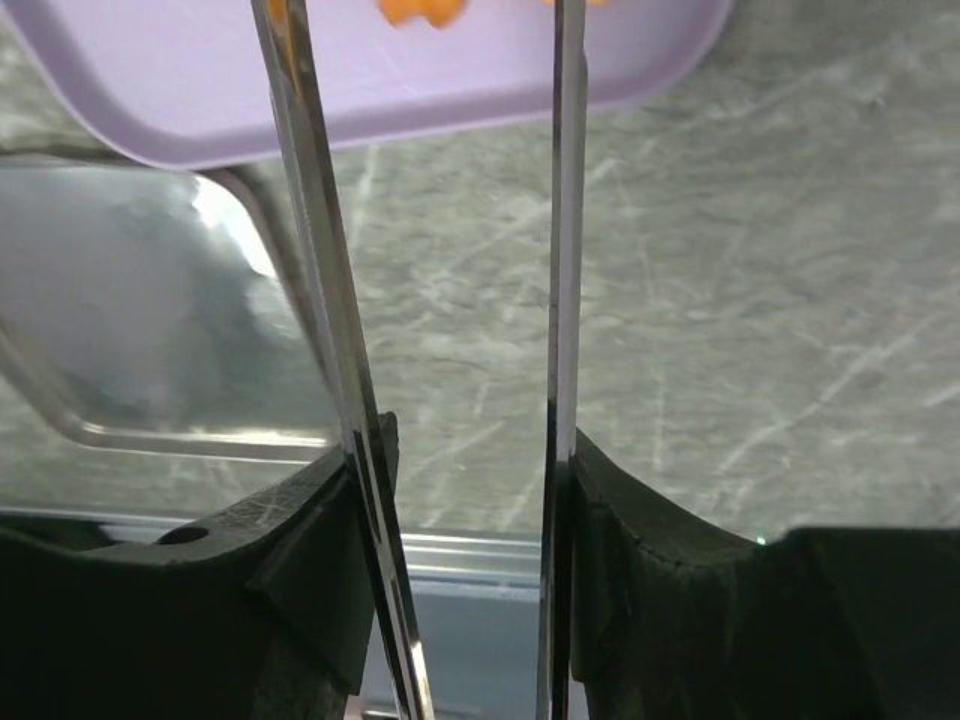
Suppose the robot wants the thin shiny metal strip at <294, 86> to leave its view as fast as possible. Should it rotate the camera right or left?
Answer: right
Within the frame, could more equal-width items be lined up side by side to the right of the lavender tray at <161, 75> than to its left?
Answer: yes
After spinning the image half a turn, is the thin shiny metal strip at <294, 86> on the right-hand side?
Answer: yes
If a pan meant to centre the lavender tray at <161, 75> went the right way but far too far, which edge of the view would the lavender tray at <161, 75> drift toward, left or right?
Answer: right
